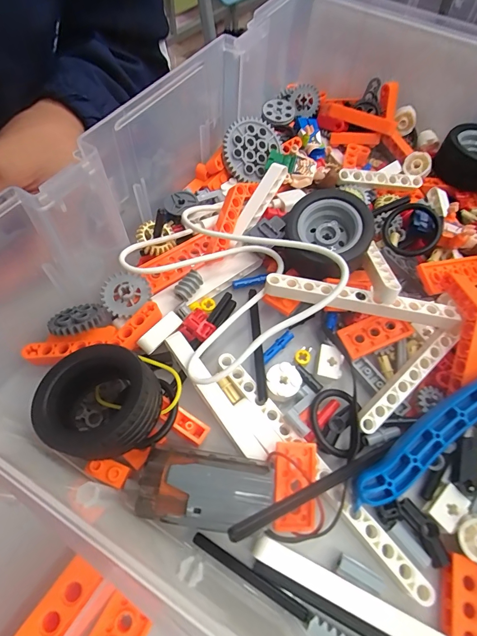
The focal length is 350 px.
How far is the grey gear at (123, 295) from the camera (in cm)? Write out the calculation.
Endpoints: (100, 294), (151, 294)
True size: about 2.5 cm
Apparent size = 151 - 100 = 51 px
Distance from the camera = focal length * true size / apparent size = 350 * 2.5 / 51 = 17.2 cm
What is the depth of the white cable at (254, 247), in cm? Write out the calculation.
Endpoints: (185, 369), (348, 267)
True size: about 9.2 cm
Apparent size = sqrt((348 - 185)^2 + (369 - 267)^2) = 192 px
Distance from the camera = focal length * true size / apparent size = 350 * 9.2 / 192 = 16.8 cm
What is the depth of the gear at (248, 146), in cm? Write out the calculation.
Endpoints: (251, 117), (251, 182)
True size: about 3.9 cm
Apparent size = 182 - 117 = 65 px
Distance from the camera = focal length * true size / apparent size = 350 * 3.9 / 65 = 21.0 cm
